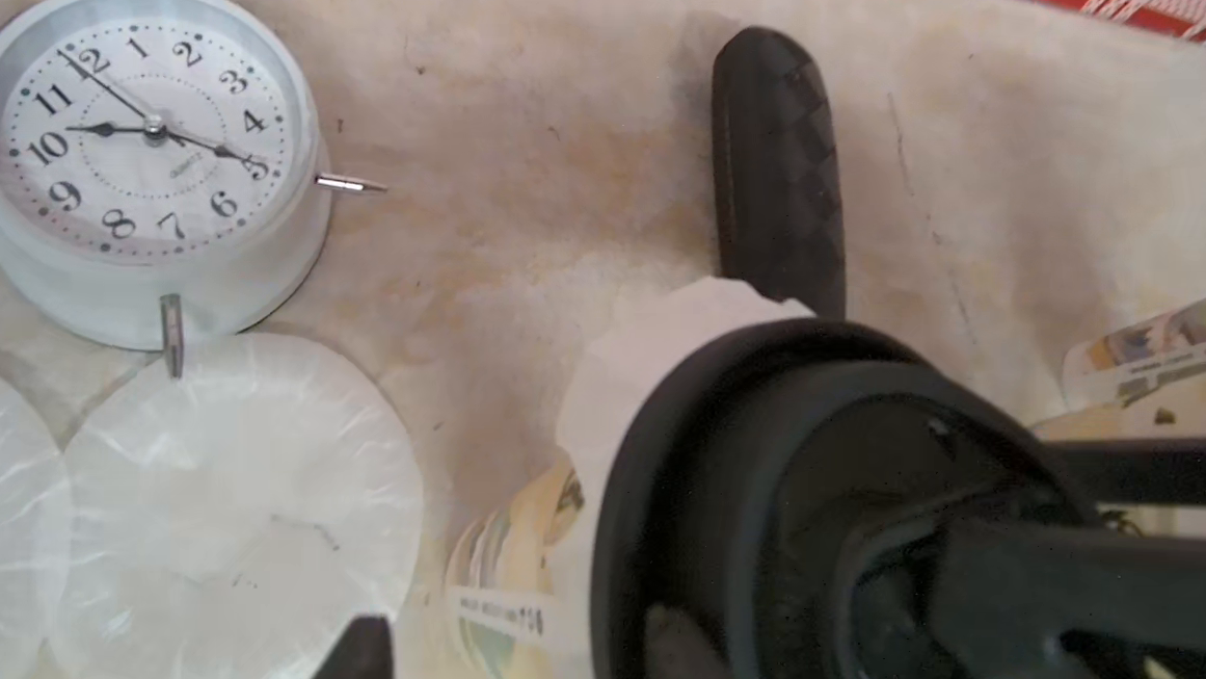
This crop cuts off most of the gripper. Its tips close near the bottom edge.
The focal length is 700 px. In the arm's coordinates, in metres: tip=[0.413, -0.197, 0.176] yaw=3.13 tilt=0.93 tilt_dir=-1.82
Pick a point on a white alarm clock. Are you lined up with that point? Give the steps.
White alarm clock: pixel (125, 122)
Where the gripper would land, going straight down: (364, 618)
Error right in the image: about -0.095 m
Error up in the image: about 0.140 m
Image right, in the arm's axes = (cos(yaw), sin(yaw)) = (cos(3.13), sin(3.13)) = (-1.000, 0.012)
Image up, in the arm's axes = (-sin(yaw), cos(yaw)) = (-0.012, -1.000)
Move = error right * image right + error up * image up = -0.095 * (-1.000, 0.012) + 0.140 * (-0.012, -1.000) = (0.093, -0.141) m
New position = tip + move = (0.413, -0.197) + (0.093, -0.141) = (0.506, -0.338) m
Length of the move = sqrt(0.093^2 + (-0.141)^2) = 0.169 m
Lined up (within 0.02 m)? 0.169 >= 0.02, so no
